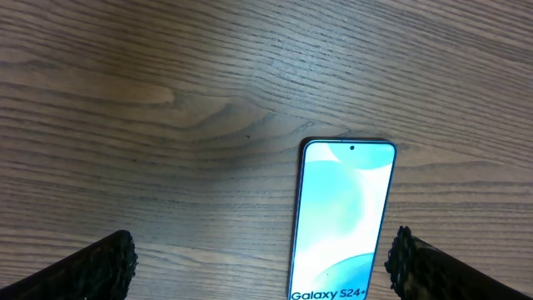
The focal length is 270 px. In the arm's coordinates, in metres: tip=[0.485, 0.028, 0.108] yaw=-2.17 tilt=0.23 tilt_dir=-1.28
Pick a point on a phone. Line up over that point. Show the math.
Phone: pixel (346, 165)
Going straight down, the gripper lands at: (243, 154)
Gap right in the picture ≈ 0.078 m
Gap up in the picture ≈ -0.007 m
Picture right, in the arm's axes = (cos(yaw), sin(yaw)) = (cos(-2.17), sin(-2.17)) = (-0.564, -0.826)
Picture up, in the arm's axes = (-sin(yaw), cos(yaw)) = (0.826, -0.564)
Move = gap right × picture right + gap up × picture up = 0.078 × (-0.564, -0.826) + (-0.007) × (0.826, -0.564) = (-0.050, -0.060) m
Goal = tip + move = (0.485, 0.028) + (-0.050, -0.060) = (0.435, -0.032) m
Length of the move = √((-0.050)² + (-0.060)²) = 0.078 m
Lined up before the move (within 0.02 m)? 0.078 ≥ 0.02, so no
